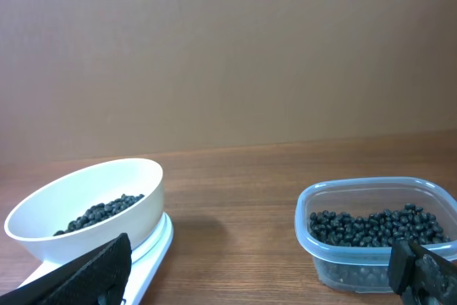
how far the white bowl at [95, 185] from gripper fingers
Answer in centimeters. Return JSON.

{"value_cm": 38.8}

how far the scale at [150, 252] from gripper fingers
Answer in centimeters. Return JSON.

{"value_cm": 28.8}

